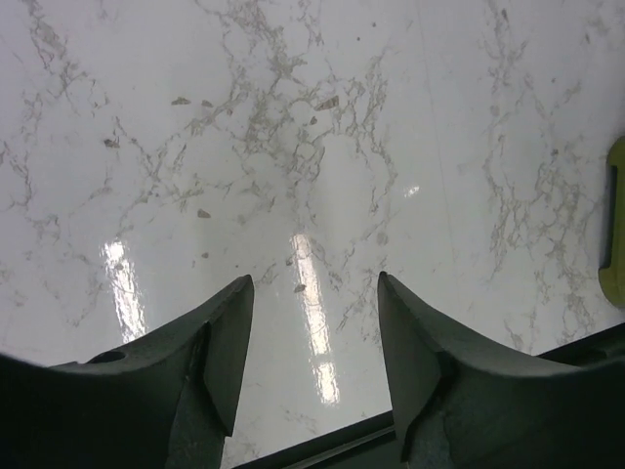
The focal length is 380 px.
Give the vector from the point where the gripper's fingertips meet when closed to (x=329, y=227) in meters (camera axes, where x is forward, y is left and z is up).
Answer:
(0.200, -0.012, 0.027)

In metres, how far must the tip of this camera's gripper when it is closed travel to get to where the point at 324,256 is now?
0.199

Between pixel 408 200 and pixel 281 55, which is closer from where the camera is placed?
pixel 281 55

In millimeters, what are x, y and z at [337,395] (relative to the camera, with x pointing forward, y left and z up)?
(355, -18, -148)

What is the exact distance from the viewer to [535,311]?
0.436 m

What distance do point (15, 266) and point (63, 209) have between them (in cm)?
5.1

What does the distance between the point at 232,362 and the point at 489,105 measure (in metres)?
0.403

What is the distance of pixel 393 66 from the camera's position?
0.369 meters

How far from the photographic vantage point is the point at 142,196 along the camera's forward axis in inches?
11.68

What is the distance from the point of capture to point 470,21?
1.308 ft

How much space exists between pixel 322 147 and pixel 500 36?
0.810 feet

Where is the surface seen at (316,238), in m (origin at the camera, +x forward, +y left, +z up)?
(0.345, 0.001, -0.003)

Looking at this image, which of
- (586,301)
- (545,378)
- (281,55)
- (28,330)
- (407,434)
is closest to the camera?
(545,378)

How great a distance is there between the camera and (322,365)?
0.350 m

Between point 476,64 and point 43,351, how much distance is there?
1.543 feet

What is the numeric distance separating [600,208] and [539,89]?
0.553 ft

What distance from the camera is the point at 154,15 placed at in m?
0.298

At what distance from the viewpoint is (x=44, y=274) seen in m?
0.276

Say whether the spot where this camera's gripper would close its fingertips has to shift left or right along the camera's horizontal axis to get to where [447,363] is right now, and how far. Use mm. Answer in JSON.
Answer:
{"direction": "right", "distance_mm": 26}

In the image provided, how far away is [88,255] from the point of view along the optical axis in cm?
28.5

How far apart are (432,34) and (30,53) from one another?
347mm

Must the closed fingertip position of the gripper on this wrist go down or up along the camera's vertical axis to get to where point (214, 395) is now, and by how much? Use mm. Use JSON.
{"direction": "down", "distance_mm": 21}

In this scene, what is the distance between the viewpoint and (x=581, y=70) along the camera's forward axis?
1.492 feet

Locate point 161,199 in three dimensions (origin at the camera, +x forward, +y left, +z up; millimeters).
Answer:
(302, 124, 29)

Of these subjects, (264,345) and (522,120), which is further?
(522,120)

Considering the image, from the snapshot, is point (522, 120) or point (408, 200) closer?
point (408, 200)

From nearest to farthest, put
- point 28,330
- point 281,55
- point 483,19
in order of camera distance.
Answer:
1. point 28,330
2. point 281,55
3. point 483,19
